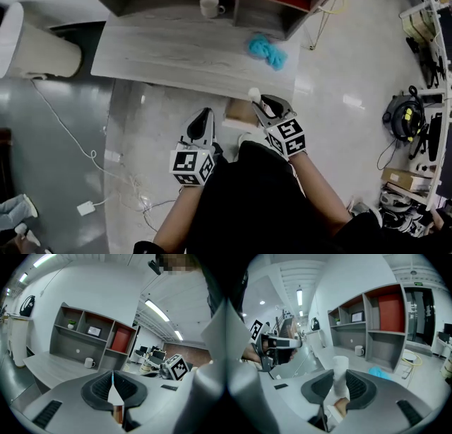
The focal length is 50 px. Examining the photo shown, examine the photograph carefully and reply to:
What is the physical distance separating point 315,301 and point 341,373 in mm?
2389

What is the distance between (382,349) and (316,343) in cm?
146.8

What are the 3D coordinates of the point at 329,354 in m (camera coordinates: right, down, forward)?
(-0.143, 0.145, 0.679)

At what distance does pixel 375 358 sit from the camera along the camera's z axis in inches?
18.33

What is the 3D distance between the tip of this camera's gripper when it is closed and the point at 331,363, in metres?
0.43

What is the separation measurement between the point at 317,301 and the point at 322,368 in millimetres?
1930

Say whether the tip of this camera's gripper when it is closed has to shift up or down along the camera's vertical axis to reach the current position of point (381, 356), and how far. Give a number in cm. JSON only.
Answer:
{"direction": "down", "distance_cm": 7.1}

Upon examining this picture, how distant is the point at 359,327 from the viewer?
0.55 meters

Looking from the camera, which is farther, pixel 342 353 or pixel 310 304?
pixel 310 304

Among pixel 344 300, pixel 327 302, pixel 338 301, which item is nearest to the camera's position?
pixel 344 300

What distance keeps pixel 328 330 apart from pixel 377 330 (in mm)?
1101

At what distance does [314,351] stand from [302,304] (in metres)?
3.35

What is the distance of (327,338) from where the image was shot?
1.46 metres

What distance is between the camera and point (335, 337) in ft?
3.10

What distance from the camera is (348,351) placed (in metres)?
0.71

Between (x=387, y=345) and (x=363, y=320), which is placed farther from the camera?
(x=363, y=320)

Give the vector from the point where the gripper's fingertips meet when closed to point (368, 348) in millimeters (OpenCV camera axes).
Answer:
(257, -11, 326)

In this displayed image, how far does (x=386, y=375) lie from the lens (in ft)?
0.78

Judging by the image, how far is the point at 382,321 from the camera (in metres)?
0.33

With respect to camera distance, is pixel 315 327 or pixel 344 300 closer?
pixel 344 300

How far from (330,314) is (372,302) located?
0.64m

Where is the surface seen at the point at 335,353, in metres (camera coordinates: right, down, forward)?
(-0.070, 0.129, 0.698)

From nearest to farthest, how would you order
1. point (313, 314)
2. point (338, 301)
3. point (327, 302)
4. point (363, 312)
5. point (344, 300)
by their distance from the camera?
point (363, 312) → point (344, 300) → point (338, 301) → point (327, 302) → point (313, 314)

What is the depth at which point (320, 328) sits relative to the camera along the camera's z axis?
1.78 metres

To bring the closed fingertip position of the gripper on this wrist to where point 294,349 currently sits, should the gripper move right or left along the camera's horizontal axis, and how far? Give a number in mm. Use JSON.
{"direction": "left", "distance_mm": 167}

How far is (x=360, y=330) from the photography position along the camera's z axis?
1.844ft

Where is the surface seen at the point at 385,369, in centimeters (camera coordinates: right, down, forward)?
(34.9, 19.9, 31.8)
